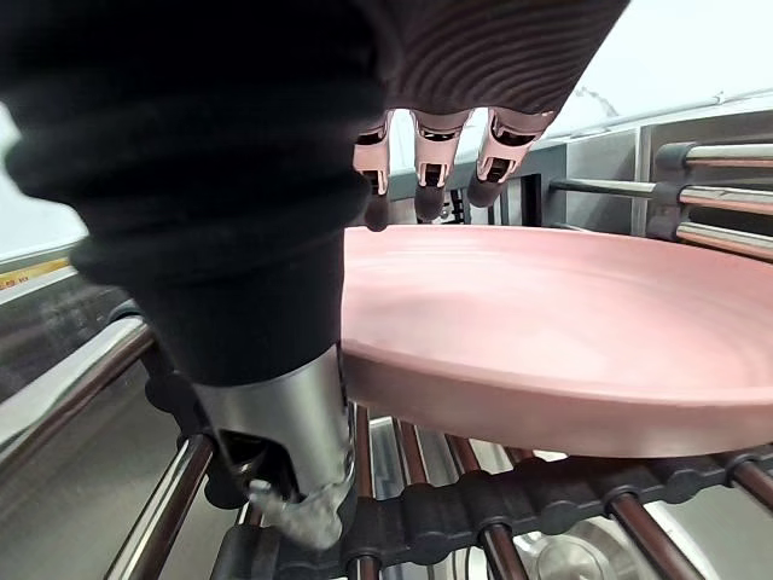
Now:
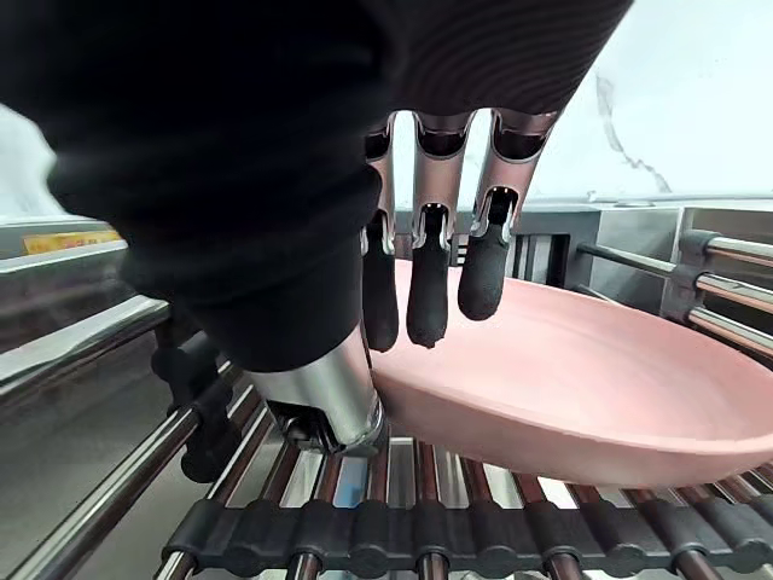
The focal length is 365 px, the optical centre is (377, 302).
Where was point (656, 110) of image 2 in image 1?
hidden
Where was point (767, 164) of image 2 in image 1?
[702, 69]
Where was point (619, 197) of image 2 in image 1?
[572, 129]
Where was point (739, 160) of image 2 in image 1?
[676, 69]
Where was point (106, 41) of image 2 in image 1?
on the gripper
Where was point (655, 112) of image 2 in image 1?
hidden
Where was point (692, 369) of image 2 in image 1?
[685, 284]
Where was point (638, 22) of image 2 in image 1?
out of view
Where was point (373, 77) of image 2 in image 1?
on the gripper
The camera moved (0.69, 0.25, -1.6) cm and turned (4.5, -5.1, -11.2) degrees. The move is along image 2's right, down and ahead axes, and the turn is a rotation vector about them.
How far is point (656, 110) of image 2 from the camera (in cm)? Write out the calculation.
Match in image 1: hidden, so can't triangulate
Depth by eye ≈ 42.3 cm
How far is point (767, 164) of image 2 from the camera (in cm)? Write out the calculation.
Match in image 1: (702, 69)
Lens distortion: too large to triangulate
Depth by eye ≈ 42.9 cm
